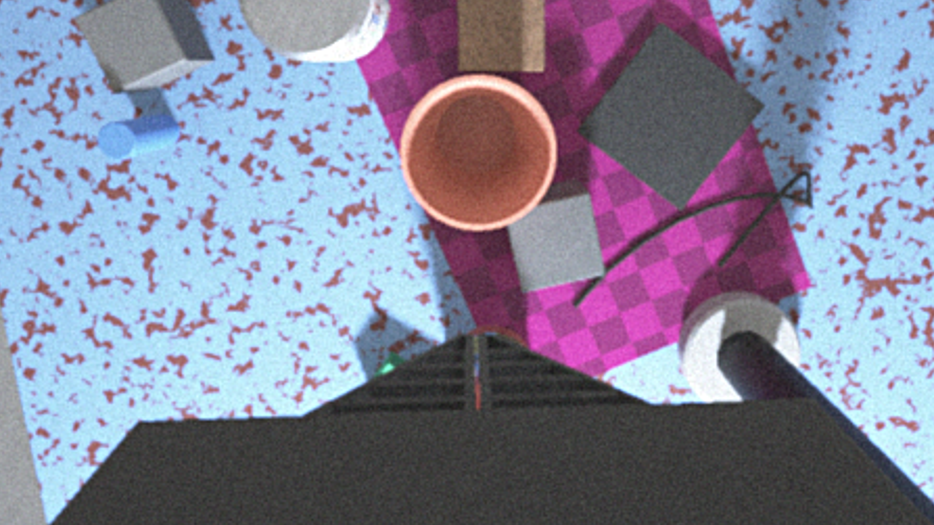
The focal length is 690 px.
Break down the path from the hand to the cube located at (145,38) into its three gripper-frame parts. left 20.8 centimetres, up 6.7 centimetres and forward 32.0 centimetres
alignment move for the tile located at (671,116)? right 14.6 centimetres and up 1.1 centimetres
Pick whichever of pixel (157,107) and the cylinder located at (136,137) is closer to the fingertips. the cylinder located at (136,137)
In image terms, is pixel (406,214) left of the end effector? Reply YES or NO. YES
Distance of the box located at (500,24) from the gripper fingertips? approximately 35.8 centimetres
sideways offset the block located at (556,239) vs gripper right 5.8 centimetres
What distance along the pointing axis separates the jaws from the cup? approximately 36.6 centimetres
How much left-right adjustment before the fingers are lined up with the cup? right 0.5 centimetres
